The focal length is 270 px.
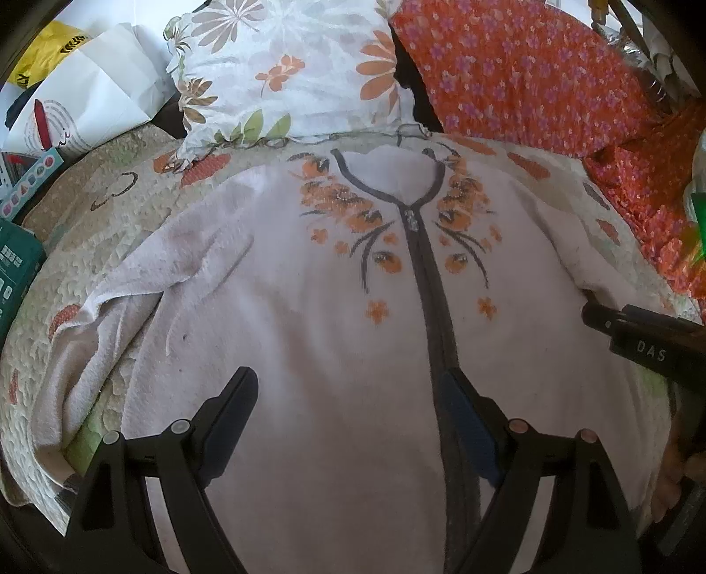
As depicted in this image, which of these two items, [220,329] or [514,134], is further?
[514,134]

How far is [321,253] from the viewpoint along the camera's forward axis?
23.4cm

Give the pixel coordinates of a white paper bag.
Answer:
[84, 97]

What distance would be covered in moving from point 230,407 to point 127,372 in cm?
15.3

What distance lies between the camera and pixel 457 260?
8.58 inches

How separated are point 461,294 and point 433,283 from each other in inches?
0.95

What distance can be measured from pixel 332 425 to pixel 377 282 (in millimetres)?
112

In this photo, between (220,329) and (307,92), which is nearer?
(220,329)

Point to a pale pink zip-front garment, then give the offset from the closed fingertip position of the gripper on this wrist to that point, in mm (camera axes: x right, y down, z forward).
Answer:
[309,318], offset (-28, -19, 62)

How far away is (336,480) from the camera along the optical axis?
12.5 centimetres

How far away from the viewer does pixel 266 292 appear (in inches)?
8.21

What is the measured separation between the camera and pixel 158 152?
0.408 m

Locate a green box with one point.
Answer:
[13,274]

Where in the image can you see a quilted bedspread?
(88,212)

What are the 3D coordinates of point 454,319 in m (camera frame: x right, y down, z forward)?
(0.075, 0.017, 0.184)

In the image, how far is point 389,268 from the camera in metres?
0.216

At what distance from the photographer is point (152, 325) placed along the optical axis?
179 mm

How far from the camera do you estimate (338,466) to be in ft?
0.425

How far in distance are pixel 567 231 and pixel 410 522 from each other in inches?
11.94

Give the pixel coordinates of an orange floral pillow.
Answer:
[521, 75]

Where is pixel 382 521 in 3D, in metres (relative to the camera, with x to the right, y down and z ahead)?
(0.018, 0.121, 0.107)

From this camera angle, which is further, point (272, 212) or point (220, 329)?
point (272, 212)

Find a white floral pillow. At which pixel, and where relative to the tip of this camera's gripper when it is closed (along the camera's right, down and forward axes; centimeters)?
(283, 71), offset (-10.4, -38.8, 17.9)
